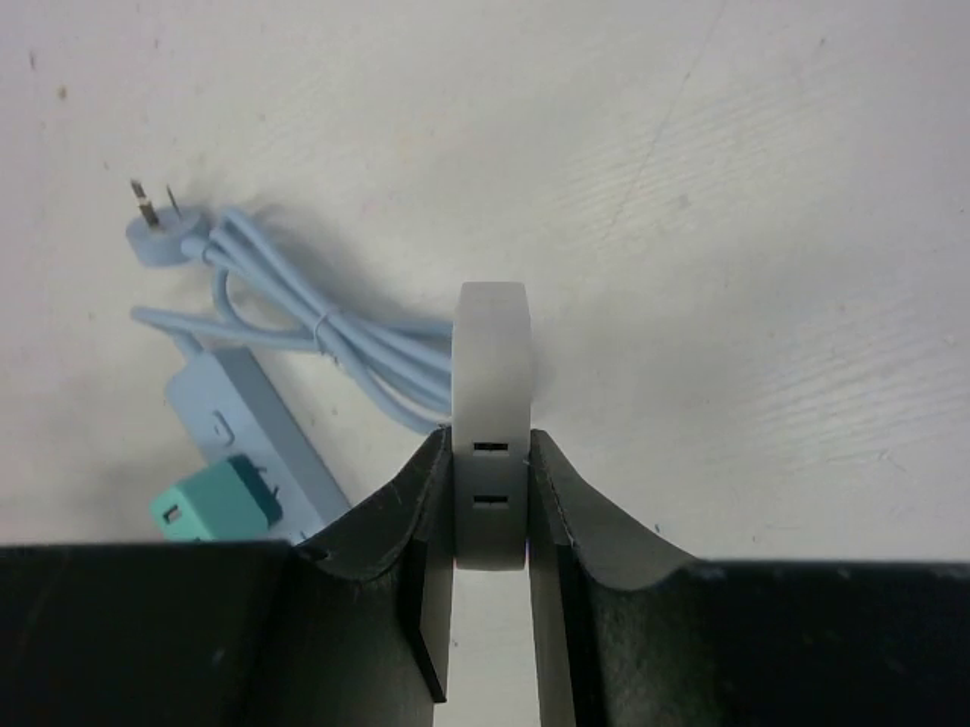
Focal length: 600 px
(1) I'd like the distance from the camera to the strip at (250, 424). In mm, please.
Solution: 302 millimeters
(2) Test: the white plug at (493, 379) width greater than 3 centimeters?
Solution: no
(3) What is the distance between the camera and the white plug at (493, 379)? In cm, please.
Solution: 12.5 centimeters
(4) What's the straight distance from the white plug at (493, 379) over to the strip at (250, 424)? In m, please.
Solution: 0.218 meters
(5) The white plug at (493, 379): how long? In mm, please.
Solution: 66 millimeters
